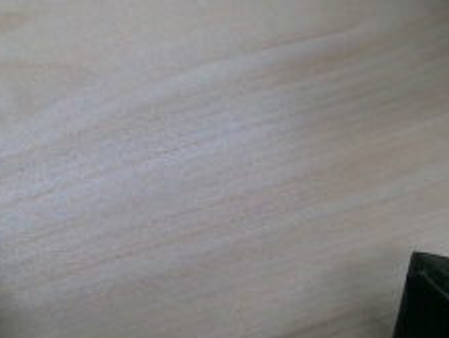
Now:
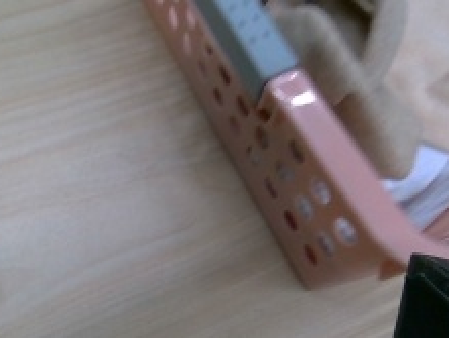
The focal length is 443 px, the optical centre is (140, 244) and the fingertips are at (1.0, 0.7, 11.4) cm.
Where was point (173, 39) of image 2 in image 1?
out of view
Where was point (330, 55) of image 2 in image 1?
out of view
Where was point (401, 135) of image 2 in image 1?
out of view
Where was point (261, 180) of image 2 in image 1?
out of view
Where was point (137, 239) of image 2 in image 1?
[266, 36]
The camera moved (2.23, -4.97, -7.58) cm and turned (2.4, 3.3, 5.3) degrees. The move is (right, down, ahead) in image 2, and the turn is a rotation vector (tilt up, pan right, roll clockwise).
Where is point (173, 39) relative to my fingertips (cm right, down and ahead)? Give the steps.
Same point in image 1: out of view, so can't triangulate
Depth ≈ 20.9 cm
Right of the camera = (x - centre x) · depth / focal length = (173 - 140) · 20.9 / 443 = 1.6 cm
Down from the camera = (y - centre y) · depth / focal length = (39 - 244) · 20.9 / 443 = -9.7 cm
Offset = (right, down, depth) - fingertips = (1.6, -9.7, 20.9) - (1.0, 0.7, 11.4) = (0.6, -10.4, 9.5) cm
Between the fingers? no
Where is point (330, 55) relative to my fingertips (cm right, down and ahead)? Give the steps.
Same point in image 1: out of view, so can't triangulate
Depth ≈ 12.1 cm
Right of the camera = (x - centre x) · depth / focal length = (330 - 140) · 12.1 / 443 = 5.2 cm
Down from the camera = (y - centre y) · depth / focal length = (55 - 244) · 12.1 / 443 = -5.2 cm
Offset = (right, down, depth) - fingertips = (5.2, -5.2, 12.1) - (1.0, 0.7, 11.4) = (4.2, -5.9, 0.7) cm
Between the fingers? no
